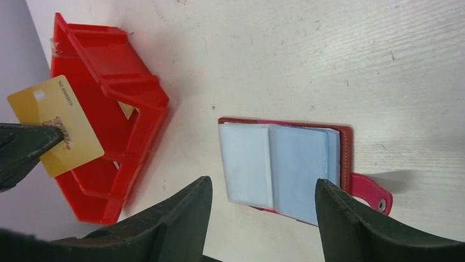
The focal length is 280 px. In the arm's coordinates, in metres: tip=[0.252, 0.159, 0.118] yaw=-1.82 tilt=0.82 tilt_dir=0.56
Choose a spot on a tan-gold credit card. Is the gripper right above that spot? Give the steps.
Tan-gold credit card: at (74, 126)
Spot straight below the gripper: (344, 134)
Gap right in the image ~ -0.230 m
Gap up in the image ~ -0.006 m (as if seen from straight overhead; perspective puts the point's pixel above the landing spot)
Image right, in the arm's axes = (cos(yaw), sin(yaw)) = (cos(-1.82), sin(-1.82)) = (-0.247, -0.969)
Image up, in the arm's axes = (-sin(yaw), cos(yaw)) = (0.969, -0.247)
Move = gap right * image right + gap up * image up = -0.230 * (-0.247, -0.969) + (-0.006) * (0.969, -0.247) = (0.051, 0.224) m
Target = tip + move = (0.252, 0.159) + (0.051, 0.224) = (0.303, 0.383) m
Length of the move = sqrt(0.051**2 + 0.224**2) = 0.230 m
Lined up (within 0.02 m)? 0.230 >= 0.02, so no
